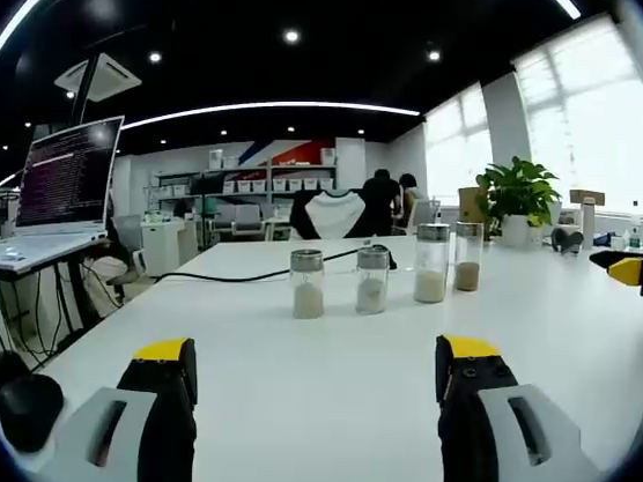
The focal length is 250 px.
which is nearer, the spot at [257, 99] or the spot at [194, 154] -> The spot at [257, 99].
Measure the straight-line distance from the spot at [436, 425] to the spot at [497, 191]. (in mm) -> 980 mm.
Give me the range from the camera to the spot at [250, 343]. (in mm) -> 252 mm.
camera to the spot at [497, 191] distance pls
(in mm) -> 789 mm.
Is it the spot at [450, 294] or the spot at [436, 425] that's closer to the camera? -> The spot at [436, 425].
